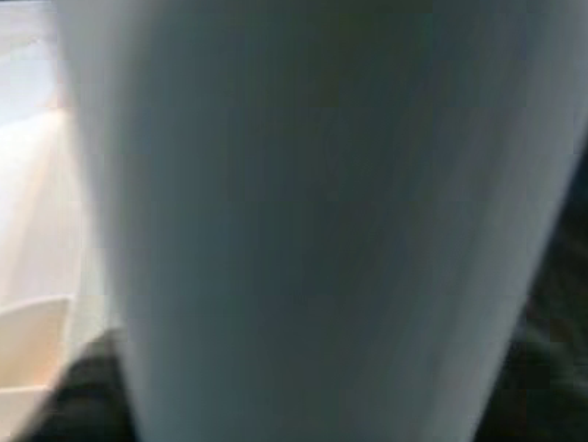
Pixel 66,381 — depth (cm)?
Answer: About 6.7cm
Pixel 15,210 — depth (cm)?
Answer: About 24.6cm
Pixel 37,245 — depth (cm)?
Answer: About 22.8cm
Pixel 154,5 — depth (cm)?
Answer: About 6.3cm
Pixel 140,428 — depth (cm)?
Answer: About 6.0cm
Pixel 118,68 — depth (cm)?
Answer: About 6.9cm
